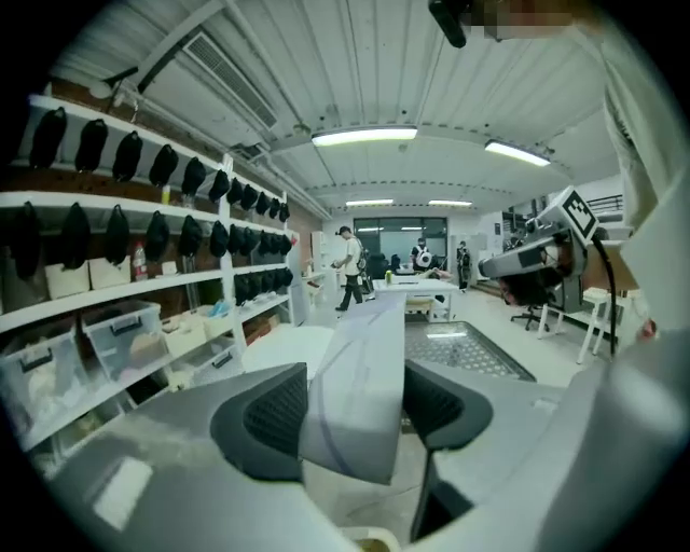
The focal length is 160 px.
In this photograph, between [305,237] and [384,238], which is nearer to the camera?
[305,237]

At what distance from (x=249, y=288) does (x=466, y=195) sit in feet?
16.455

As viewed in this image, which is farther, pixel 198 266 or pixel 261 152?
pixel 261 152

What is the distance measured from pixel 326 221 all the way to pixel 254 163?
3431 mm

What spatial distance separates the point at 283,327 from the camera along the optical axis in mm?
2052

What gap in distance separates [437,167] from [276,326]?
3.940m

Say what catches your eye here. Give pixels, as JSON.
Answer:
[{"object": "trash", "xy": [356, 399]}]

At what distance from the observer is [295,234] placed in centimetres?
235.7

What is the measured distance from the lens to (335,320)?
2.704 m

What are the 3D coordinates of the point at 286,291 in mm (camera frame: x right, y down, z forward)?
(-864, 129, 2093)

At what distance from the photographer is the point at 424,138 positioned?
1.553 meters

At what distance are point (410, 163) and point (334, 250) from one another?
3.371 metres

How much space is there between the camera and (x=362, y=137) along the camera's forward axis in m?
1.476

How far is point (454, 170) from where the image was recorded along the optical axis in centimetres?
255.8

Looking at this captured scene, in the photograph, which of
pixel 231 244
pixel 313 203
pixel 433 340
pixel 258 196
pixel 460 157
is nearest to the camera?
pixel 433 340

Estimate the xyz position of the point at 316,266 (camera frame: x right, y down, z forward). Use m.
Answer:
(-0.990, -0.441, 4.623)

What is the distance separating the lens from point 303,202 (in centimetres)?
358.0

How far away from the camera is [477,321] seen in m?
2.302
